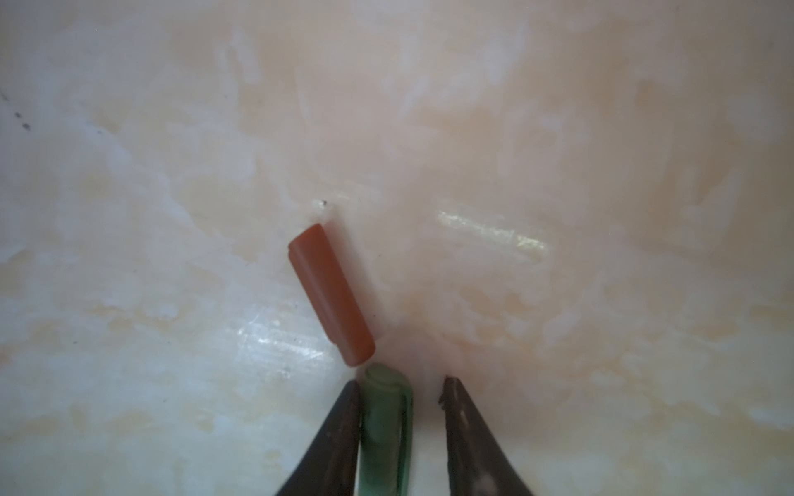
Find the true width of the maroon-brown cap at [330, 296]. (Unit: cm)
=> 1.3 cm
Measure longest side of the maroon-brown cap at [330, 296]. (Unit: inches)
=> 1.7 in
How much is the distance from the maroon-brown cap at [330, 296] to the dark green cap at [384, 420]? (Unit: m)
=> 0.042 m
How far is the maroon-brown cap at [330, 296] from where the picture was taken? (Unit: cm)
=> 8.7 cm
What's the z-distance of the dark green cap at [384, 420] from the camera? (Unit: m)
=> 0.090 m
